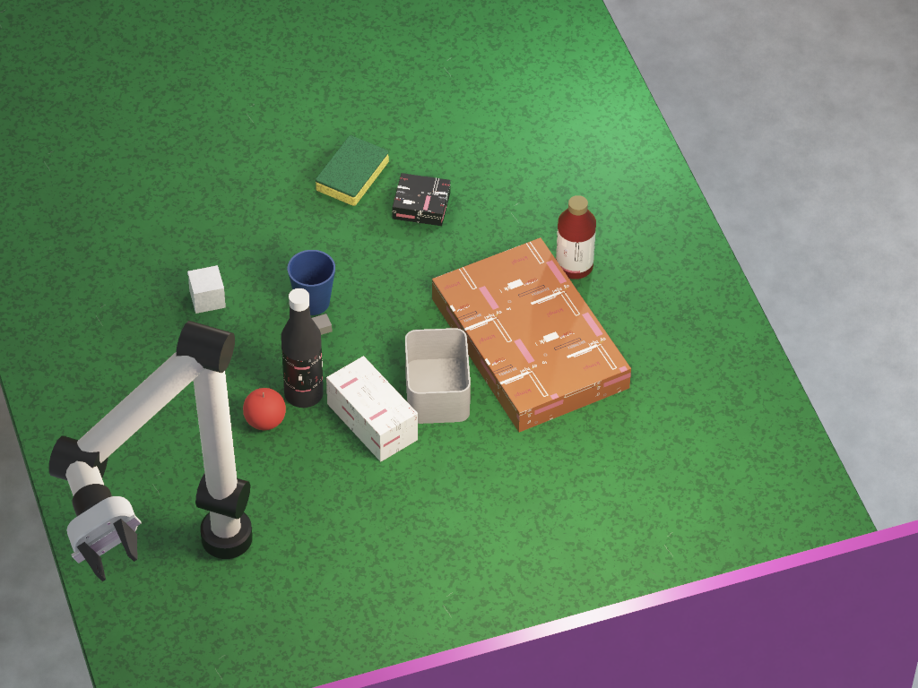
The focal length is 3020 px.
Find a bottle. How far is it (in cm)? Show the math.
Pixel: (301, 354)
Edges: (281, 349), (321, 347)
Span in pixels = √((321 - 281)² + (349 - 347)²) = 40 px
Actual span ≈ 5.9 cm
Depth = focal length × actual span / span in pixels = 3020 × 5.9 / 40 = 445.4 cm
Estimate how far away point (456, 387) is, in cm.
464.8
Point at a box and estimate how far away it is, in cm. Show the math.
Pixel: (421, 199)
Edges: (396, 195), (447, 203)
Span in pixels = √((447 - 396)² + (203 - 195)²) = 52 px
Actual span ≈ 8.4 cm
Depth = focal length × actual span / span in pixels = 3020 × 8.4 / 52 = 487.8 cm
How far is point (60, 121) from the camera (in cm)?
499.7
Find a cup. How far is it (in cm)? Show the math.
Pixel: (313, 277)
Edges: (311, 250), (311, 314)
Span in pixels = 314 - 250 = 64 px
Actual span ≈ 10.1 cm
Depth = focal length × actual span / span in pixels = 3020 × 10.1 / 64 = 476.6 cm
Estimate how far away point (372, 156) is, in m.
4.917
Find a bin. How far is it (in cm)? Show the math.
Pixel: (437, 374)
Edges: (435, 328), (439, 422)
Span in pixels = √((439 - 435)² + (422 - 328)²) = 94 px
Actual span ≈ 14.8 cm
Depth = focal length × actual span / span in pixels = 3020 × 14.8 / 94 = 475.5 cm
